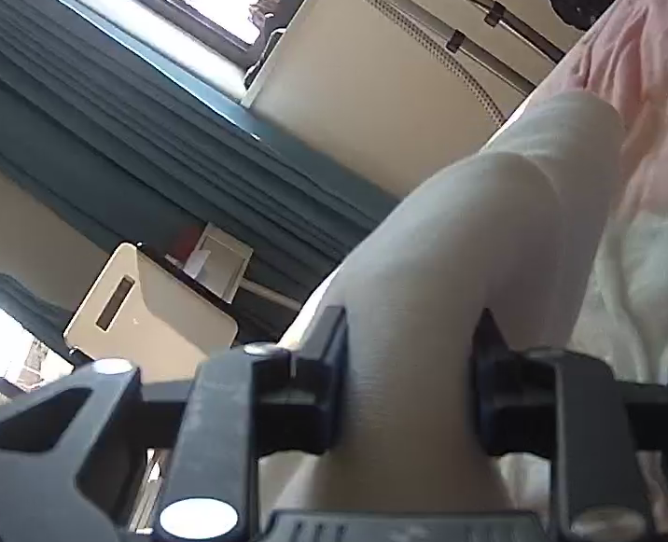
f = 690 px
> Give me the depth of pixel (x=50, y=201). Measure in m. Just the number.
2.129
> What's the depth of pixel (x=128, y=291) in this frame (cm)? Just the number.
150.0
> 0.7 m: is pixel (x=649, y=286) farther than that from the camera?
no
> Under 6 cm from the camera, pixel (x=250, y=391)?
no
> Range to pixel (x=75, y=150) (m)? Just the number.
2.019
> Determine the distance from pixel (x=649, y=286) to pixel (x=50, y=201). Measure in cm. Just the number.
212.1
